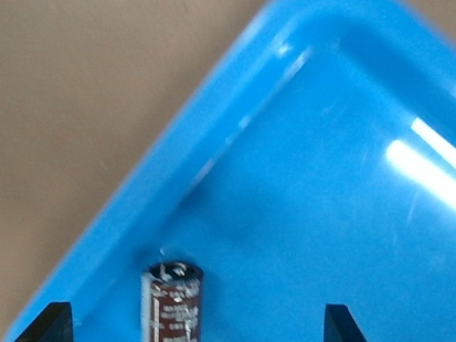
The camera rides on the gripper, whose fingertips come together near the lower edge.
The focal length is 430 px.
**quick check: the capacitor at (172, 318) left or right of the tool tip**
left

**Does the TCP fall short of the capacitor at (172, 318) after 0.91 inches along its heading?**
yes

